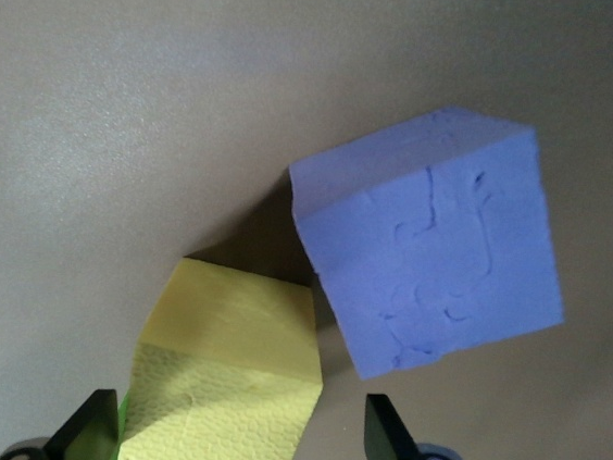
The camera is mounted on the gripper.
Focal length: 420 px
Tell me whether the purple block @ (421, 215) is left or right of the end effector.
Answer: right
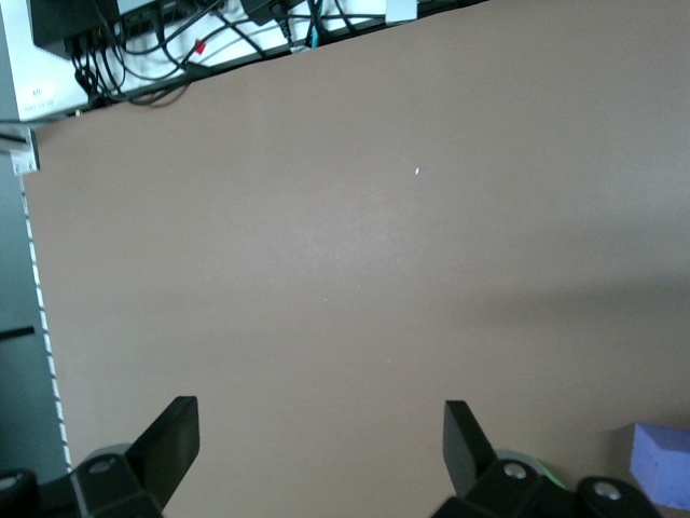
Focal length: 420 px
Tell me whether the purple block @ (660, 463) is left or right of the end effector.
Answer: right
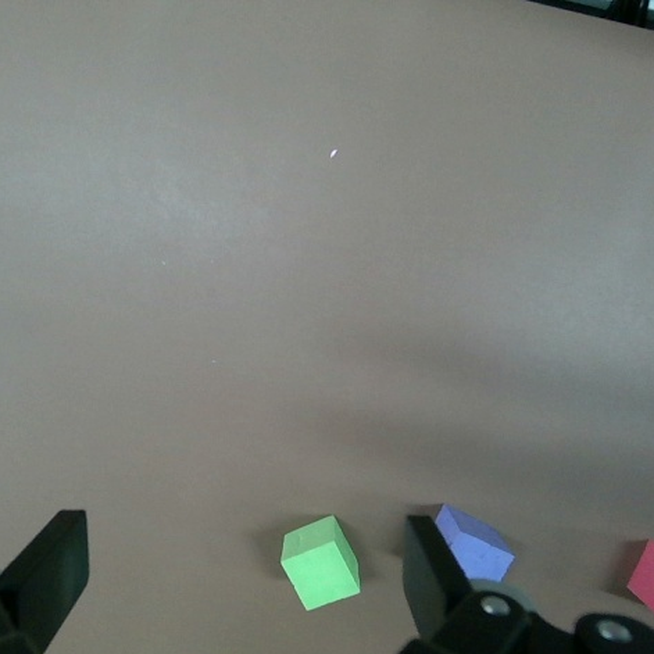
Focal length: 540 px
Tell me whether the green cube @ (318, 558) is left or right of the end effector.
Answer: right
